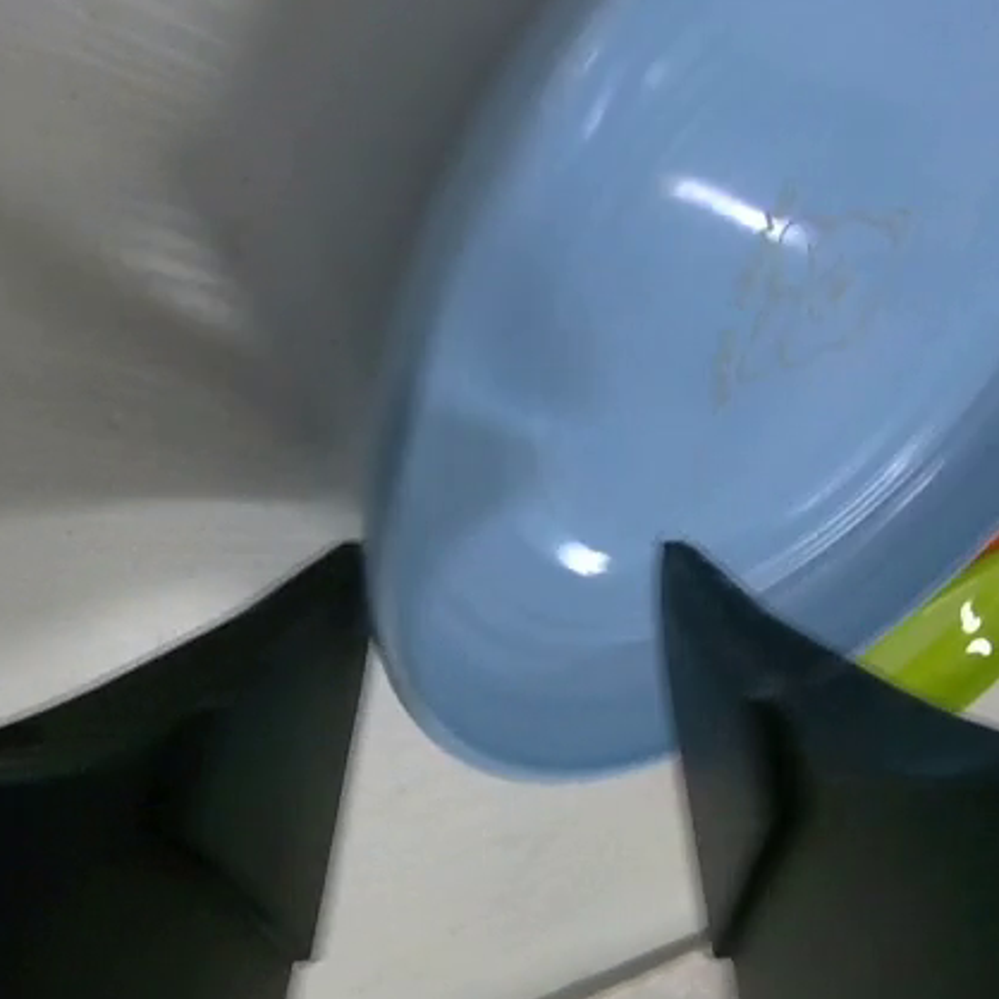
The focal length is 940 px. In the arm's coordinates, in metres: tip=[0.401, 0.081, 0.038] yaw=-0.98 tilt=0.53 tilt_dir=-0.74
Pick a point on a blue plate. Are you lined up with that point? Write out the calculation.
Blue plate: at (856, 168)
Spot straight below the gripper: (480, 516)
Offset right in the picture ≈ 0.073 m
Offset up in the picture ≈ 0.043 m
Picture right, in the arm's axes = (cos(yaw), sin(yaw)) = (cos(-0.98), sin(-0.98)) = (0.557, -0.830)
Picture up, in the arm's axes = (-sin(yaw), cos(yaw)) = (0.830, 0.557)
Move = offset right × picture right + offset up × picture up = 0.073 × (0.557, -0.830) + 0.043 × (0.830, 0.557) = (0.076, -0.037) m
New position = tip + move = (0.401, 0.081) + (0.076, -0.037) = (0.477, 0.044) m
Length of the move = √(0.076² + (-0.037)²) = 0.085 m
Lined up (within 0.02 m)? 0.085 ≥ 0.02, so no
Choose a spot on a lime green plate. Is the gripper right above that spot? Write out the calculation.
Lime green plate: at (966, 636)
Spot straight below the gripper: (480, 516)
Offset right in the picture ≈ 0.207 m
Offset up in the picture ≈ -0.194 m
Picture right, in the arm's axes = (cos(yaw), sin(yaw)) = (cos(-0.98), sin(-0.98)) = (0.557, -0.830)
Picture up, in the arm's axes = (-sin(yaw), cos(yaw)) = (0.830, 0.557)
Move = offset right × picture right + offset up × picture up = 0.207 × (0.557, -0.830) + (-0.194) × (0.830, 0.557) = (-0.046, -0.280) m
New position = tip + move = (0.401, 0.081) + (-0.046, -0.280) = (0.355, -0.199) m
Length of the move = √((-0.046)² + (-0.280)²) = 0.284 m
Lined up (within 0.02 m)? 0.284 ≥ 0.02, so no
